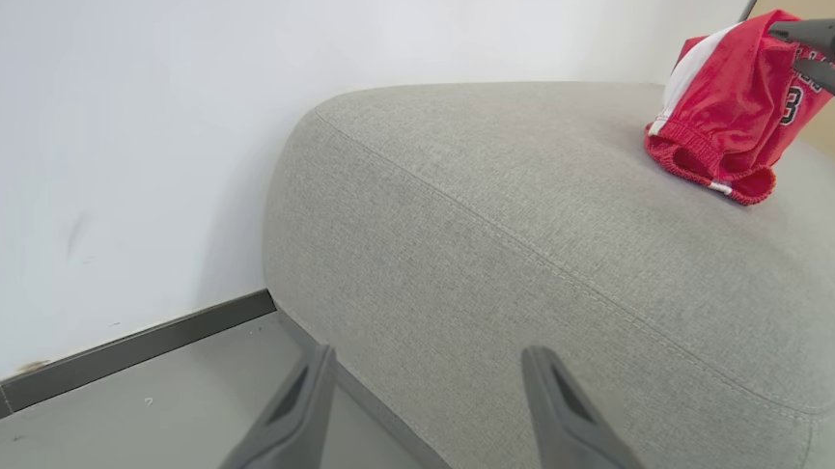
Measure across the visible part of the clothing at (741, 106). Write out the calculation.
Actual size: about 15.6 cm
Opposite edges: (706, 186), (783, 12)
Apparent size = sqrt((783 - 706)^2 + (186 - 12)^2) = 190 px
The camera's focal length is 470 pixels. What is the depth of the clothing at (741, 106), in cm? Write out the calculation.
Distance = focal length * actual size / apparent size = 470 * 15.6 / 190 = 38.6 cm
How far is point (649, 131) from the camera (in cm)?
45.9
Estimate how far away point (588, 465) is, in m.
0.07
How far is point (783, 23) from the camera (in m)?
0.38
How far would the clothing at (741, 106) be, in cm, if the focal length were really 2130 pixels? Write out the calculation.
Distance = focal length * actual size / apparent size = 2130 * 15.6 / 190 = 174.9 cm
